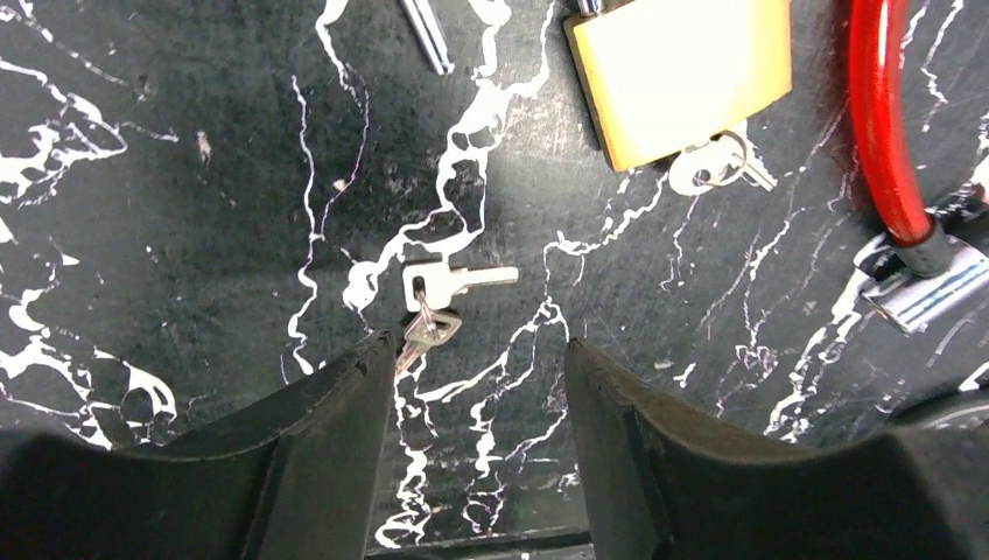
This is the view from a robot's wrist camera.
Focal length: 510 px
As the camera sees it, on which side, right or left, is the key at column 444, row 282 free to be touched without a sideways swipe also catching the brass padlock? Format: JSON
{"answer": "left"}
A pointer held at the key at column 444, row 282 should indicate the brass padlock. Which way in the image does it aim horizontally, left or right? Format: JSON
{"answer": "right"}
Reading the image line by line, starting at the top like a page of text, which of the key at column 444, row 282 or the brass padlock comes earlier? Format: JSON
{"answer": "the brass padlock"}
